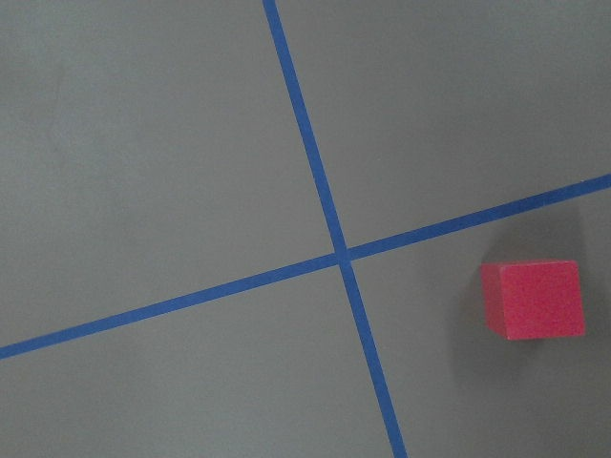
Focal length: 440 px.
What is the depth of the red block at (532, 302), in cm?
29.1
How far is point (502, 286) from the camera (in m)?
0.29
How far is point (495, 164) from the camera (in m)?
0.35
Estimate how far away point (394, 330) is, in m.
0.35
